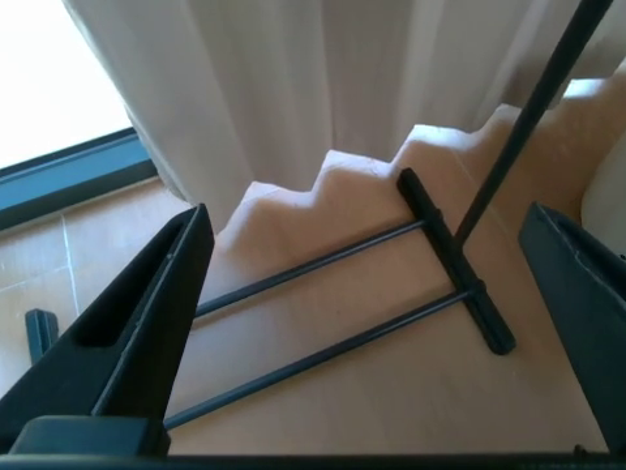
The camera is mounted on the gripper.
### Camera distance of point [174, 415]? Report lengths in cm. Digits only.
72.5

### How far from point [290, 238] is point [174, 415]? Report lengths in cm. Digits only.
38.2

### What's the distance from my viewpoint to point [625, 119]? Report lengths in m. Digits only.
0.958

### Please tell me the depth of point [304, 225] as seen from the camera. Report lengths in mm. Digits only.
883

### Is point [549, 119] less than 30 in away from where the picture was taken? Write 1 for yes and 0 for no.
0

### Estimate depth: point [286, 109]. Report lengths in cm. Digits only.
65.5

